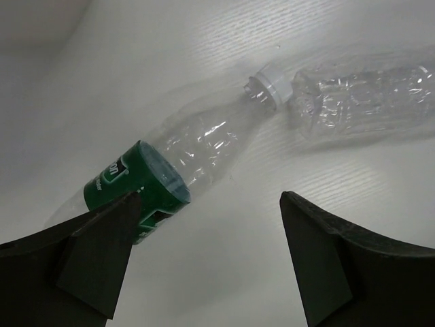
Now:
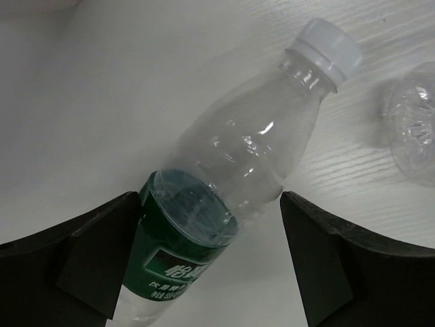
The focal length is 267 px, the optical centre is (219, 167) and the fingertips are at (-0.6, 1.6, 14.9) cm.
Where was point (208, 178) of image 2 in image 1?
[175, 161]
